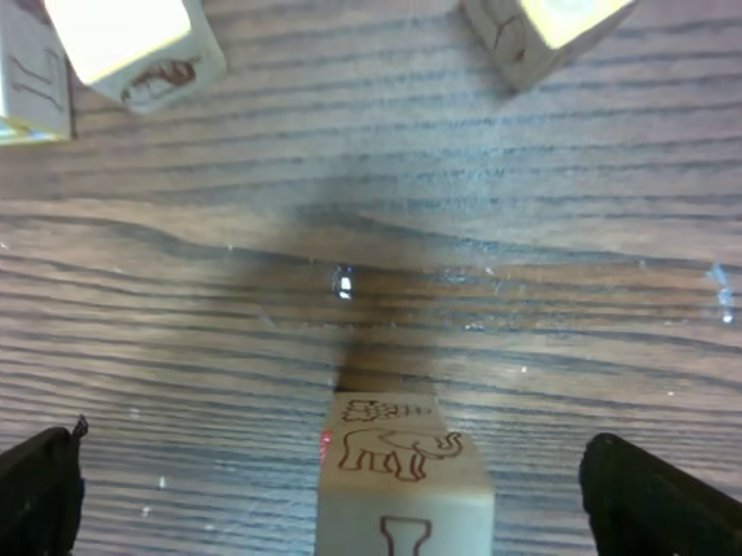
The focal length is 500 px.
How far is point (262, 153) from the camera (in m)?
0.145
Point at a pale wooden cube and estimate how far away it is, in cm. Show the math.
Location: (142, 48)
Opposite edges: (70, 57), (223, 57)
Apparent size = 223 - 70 = 153 px
Physical size ~ 3.7 cm
Depth = focal length * physical size / apparent size = 500 * 3.7 / 153 = 12.1 cm
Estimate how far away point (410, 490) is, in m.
0.081
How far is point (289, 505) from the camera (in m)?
0.149
